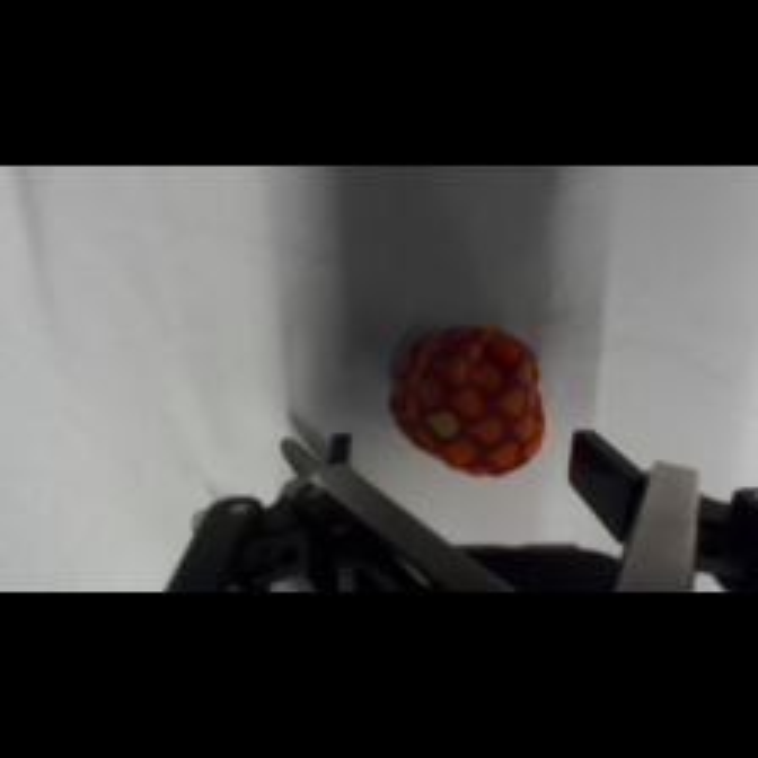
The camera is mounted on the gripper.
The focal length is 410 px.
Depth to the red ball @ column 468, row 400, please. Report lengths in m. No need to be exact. 0.16 m
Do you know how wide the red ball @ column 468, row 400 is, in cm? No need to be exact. 6 cm
